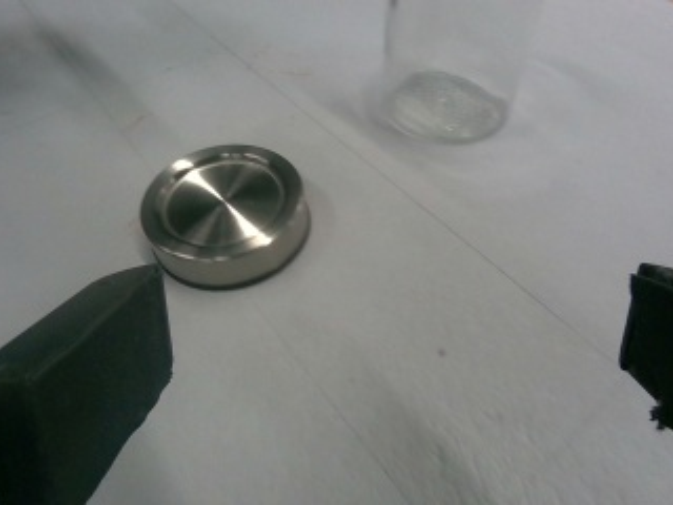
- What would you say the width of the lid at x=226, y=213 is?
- 6.8 cm
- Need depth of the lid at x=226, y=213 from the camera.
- 19.7 cm
